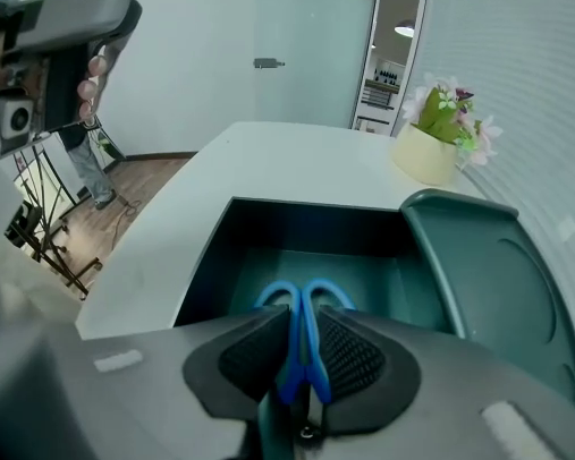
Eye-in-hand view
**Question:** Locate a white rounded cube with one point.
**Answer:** There isn't a white rounded cube in this view.

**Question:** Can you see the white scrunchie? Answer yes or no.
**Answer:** no

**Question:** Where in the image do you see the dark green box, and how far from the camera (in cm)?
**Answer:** (209, 260), 10.3 centimeters

